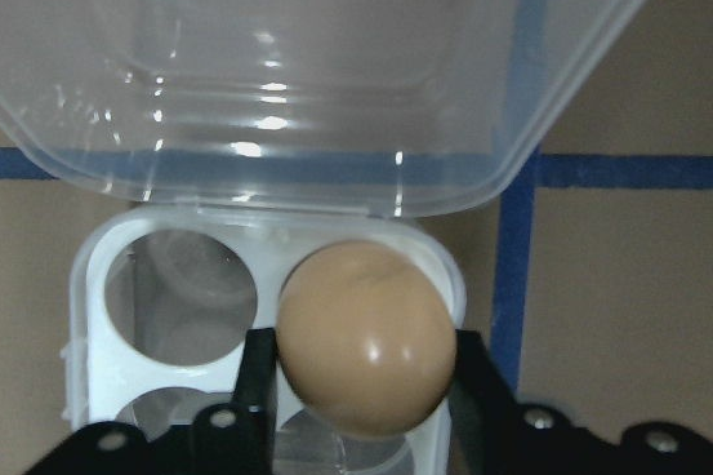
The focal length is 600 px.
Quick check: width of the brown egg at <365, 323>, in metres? 0.041 m
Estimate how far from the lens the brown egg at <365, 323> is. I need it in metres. 0.120 m
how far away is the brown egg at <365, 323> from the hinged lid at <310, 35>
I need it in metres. 0.085 m
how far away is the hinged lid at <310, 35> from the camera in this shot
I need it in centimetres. 16.8 cm
